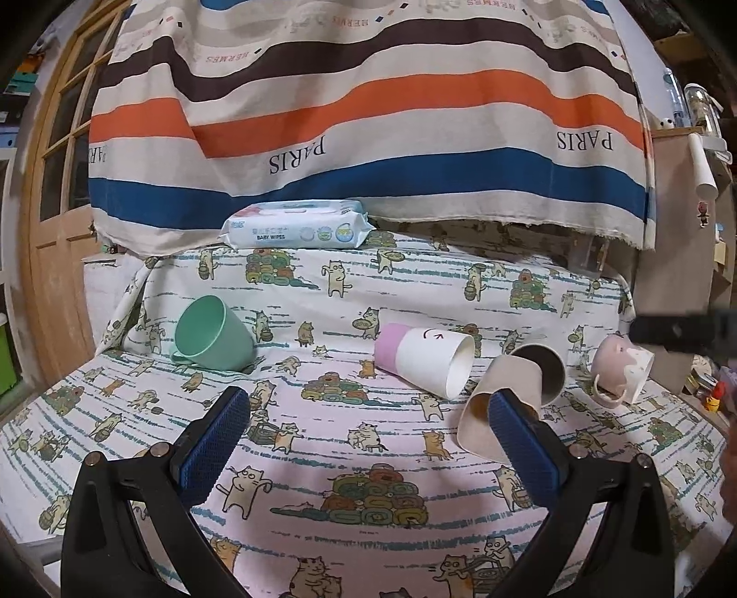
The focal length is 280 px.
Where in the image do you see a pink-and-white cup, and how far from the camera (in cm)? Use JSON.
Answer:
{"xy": [426, 359], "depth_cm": 29.6}

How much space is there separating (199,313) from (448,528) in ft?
1.233

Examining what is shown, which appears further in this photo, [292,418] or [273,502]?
[292,418]

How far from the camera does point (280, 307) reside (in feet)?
1.273

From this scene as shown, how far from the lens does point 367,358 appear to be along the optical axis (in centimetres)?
39.0

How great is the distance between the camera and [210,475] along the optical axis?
0.067 meters

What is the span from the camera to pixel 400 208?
1.414ft

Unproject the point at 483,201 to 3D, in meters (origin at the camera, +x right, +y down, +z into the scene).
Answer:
(0.169, -0.154, 0.367)

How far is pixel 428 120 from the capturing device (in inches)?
13.85

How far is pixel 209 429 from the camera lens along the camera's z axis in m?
0.074

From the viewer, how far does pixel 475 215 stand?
38.5cm

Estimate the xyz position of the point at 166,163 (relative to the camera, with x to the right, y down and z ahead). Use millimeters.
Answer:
(-298, -214, 301)

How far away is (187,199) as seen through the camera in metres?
0.346

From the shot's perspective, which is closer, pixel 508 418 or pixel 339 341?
pixel 508 418

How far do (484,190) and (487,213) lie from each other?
0.034 meters

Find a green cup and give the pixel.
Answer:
(214, 333)

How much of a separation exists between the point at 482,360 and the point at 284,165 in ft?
1.504

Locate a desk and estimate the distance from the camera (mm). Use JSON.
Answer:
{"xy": [368, 529], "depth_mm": 147}

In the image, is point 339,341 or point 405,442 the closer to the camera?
point 405,442

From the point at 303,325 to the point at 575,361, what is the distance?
48.9 cm
